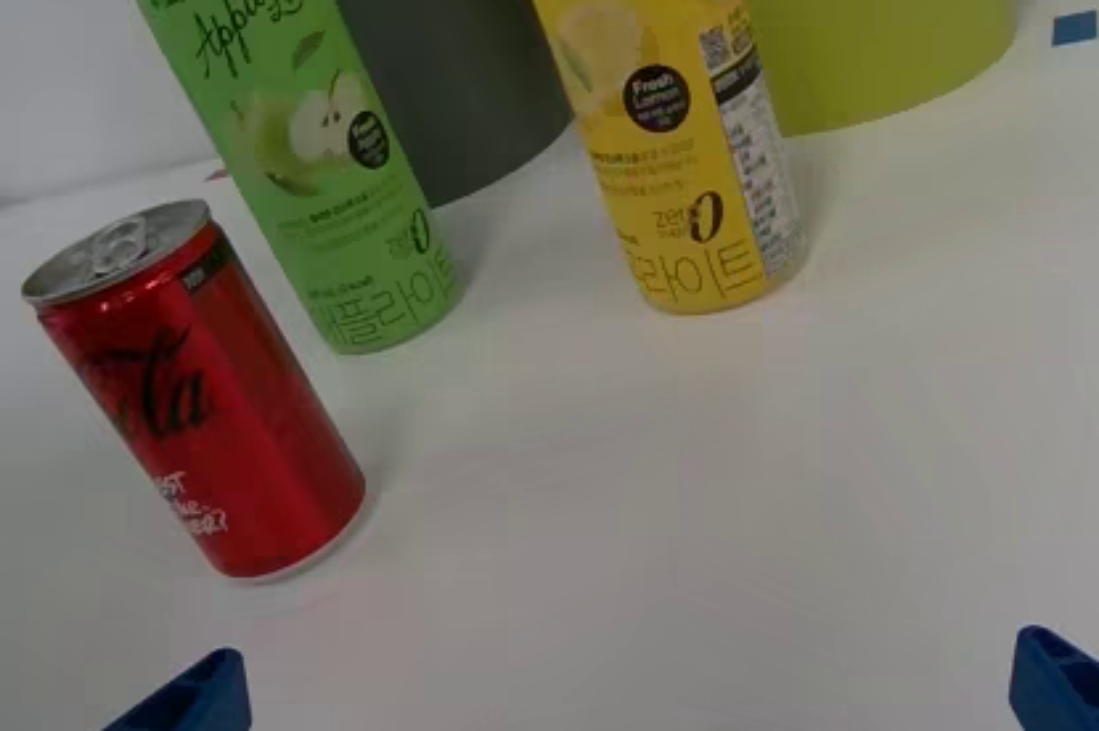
Along the camera's viewing axis, the can is 26.9cm out.
Measured across, the can comes to 5.0cm.
In real life, the can is about 11.0cm long.
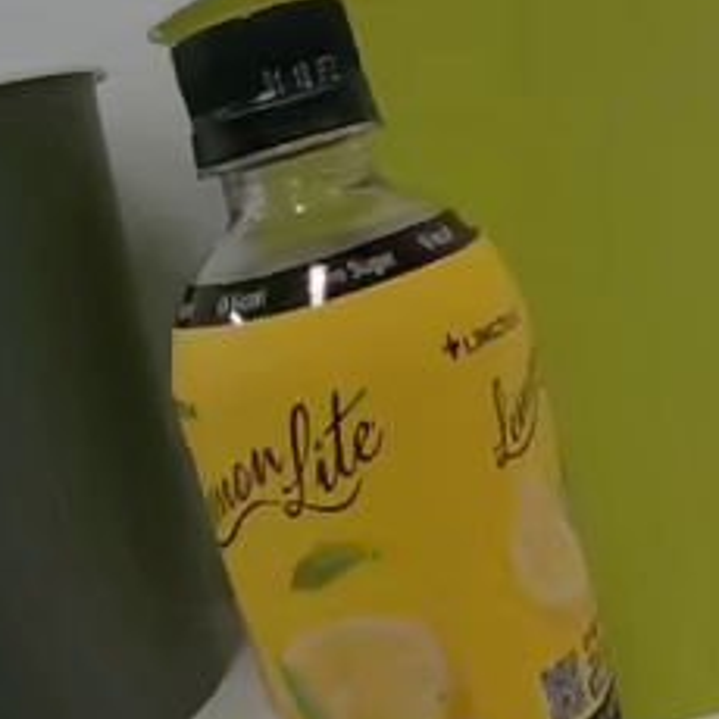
Along the camera's viewing axis, the yellow bottle is 19.0cm out.
Measured across, the black cap at (304, 70) comes to 2.9cm.
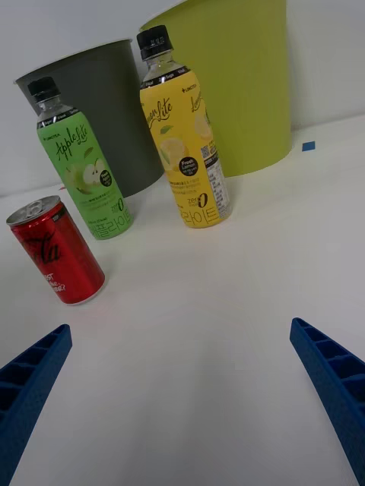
Along the camera's viewing axis, the yellow bottle is 28.5cm out.
Measured across, the yellow bottle comes to 6.1cm.
